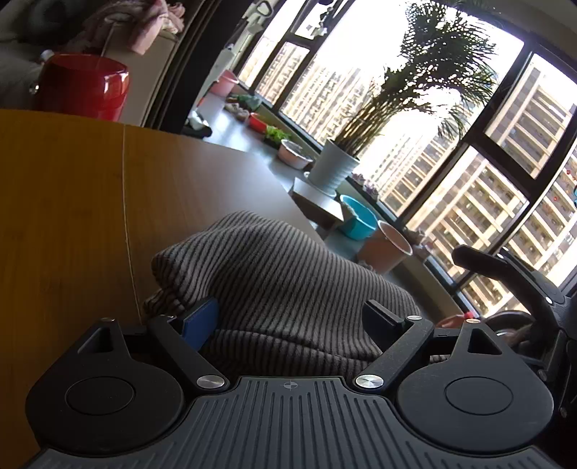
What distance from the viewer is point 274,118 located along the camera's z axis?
2816mm

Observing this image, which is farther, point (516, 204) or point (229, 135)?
point (229, 135)

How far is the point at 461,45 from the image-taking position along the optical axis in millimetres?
1286

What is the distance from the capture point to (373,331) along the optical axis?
0.124 m

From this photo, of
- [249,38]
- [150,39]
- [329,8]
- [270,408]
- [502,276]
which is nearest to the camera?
[270,408]

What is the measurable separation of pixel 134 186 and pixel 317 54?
308.3cm

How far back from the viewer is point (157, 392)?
55 mm

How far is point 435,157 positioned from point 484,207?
1.770 feet

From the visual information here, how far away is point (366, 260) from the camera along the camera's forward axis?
5.635ft

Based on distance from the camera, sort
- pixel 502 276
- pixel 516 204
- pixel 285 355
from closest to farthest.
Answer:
pixel 285 355
pixel 502 276
pixel 516 204

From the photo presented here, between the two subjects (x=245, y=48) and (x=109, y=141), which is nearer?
(x=109, y=141)

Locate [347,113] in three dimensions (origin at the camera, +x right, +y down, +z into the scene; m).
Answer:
(0.564, -1.209, 2.383)

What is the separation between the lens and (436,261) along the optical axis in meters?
1.855

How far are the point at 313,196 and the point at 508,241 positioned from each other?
1.442 m

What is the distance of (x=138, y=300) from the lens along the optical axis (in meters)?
0.169

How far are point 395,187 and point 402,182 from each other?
76mm

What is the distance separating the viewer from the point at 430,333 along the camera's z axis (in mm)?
87

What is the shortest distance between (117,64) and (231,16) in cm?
92.9

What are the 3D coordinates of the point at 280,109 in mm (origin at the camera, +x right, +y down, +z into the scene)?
(-104, -1522, 2926)

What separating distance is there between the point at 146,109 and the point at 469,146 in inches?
79.01

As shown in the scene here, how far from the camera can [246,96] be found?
304.8cm

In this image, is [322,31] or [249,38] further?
[249,38]

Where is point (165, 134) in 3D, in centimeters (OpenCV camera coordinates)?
(-19.5, -16.4, 37.3)
